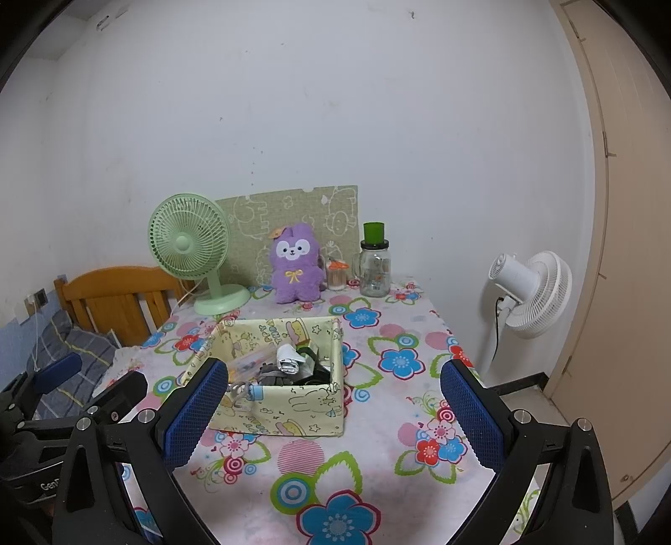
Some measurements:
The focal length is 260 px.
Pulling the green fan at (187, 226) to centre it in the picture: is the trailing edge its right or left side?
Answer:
left
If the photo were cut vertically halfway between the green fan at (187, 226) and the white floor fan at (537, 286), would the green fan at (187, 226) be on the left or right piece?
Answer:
left
